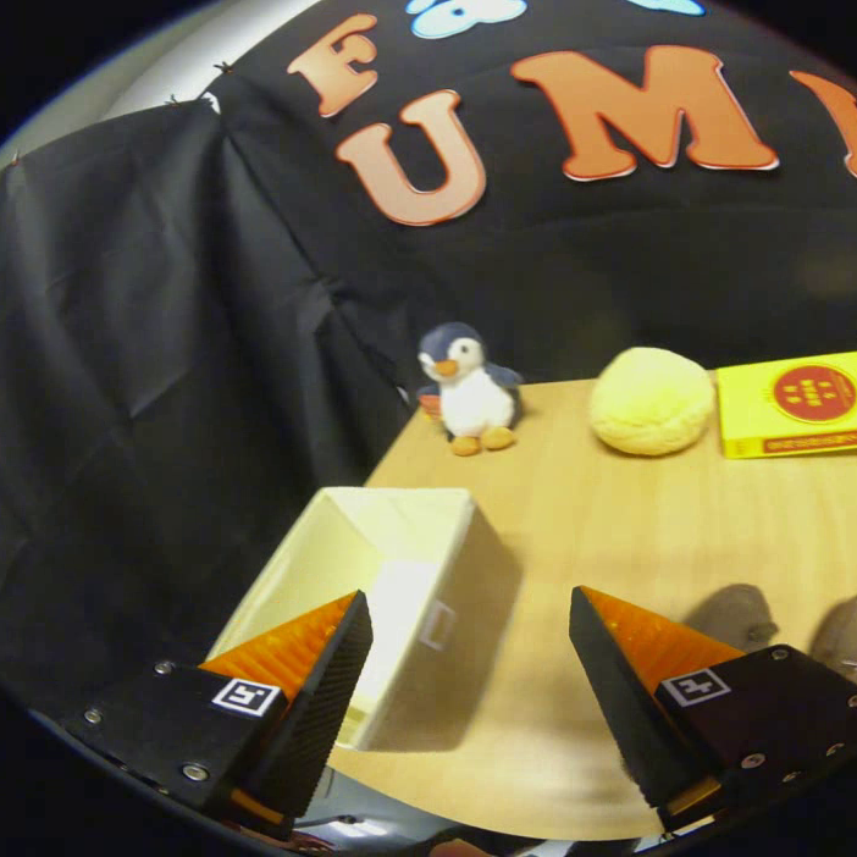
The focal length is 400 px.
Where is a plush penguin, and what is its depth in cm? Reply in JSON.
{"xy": [469, 390], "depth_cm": 65.0}
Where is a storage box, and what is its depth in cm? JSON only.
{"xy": [394, 589], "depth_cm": 47.0}
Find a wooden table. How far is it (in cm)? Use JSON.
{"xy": [651, 515], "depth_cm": 43.9}
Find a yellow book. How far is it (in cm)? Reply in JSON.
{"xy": [807, 403], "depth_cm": 39.0}
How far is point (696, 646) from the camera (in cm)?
8.5
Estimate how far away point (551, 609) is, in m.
0.393
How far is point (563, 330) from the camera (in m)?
0.784
